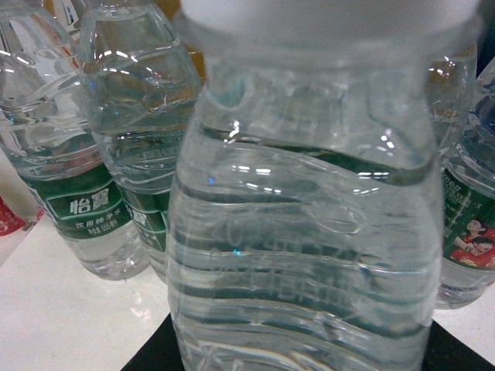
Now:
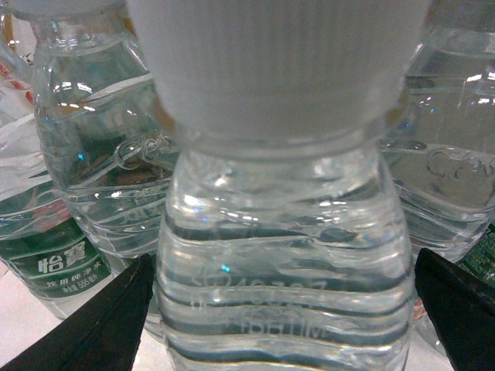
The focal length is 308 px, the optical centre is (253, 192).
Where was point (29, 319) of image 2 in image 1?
[52, 269]
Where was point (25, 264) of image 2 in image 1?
[59, 205]
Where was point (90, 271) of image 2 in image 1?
[111, 216]
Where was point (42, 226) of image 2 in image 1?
[76, 170]
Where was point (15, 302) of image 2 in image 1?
[38, 255]
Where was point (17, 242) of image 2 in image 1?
[55, 183]
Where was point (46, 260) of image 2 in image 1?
[77, 201]
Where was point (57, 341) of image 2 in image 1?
on the gripper
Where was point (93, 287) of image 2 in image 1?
[114, 232]
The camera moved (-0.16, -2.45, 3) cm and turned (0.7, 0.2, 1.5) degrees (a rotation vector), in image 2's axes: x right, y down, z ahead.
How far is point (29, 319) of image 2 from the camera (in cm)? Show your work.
In image 1: (52, 269)
Lens distortion: small
Without the rotation = (52, 269) rotated by (-0.7, -0.2, -1.5) degrees = (52, 278)
Disparity in y = 278 - 319 = -41 px
Pixels from centre = 278 - 192 = 86 px
Depth = (focal length × move down - pixels from centre × move ahead) / disparity = (308 × (-2.45) - 86 × 3) / (-41) = (-754.6 - 258) / (-41) = -1012.6 / (-41) = 24.7 cm
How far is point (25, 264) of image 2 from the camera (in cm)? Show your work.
In image 1: (59, 205)
Lens distortion: small
Without the rotation = (59, 205) rotated by (-0.7, -0.2, -1.5) degrees = (58, 214)
Disparity in y = 214 - 264 = -50 px
Pixels from centre = 214 - 192 = 22 px
Depth = (focal length × move down - pixels from centre × move ahead) / disparity = (308 × (-2.45) - 22 × 3) / (-50) = (-754.6 - 66) / (-50) = -820.6 / (-50) = 16.4 cm
